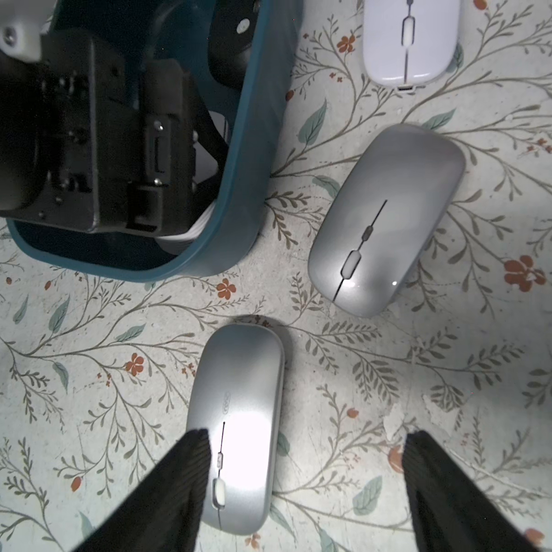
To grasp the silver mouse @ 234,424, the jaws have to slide left.
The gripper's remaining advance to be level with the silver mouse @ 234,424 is two inches.
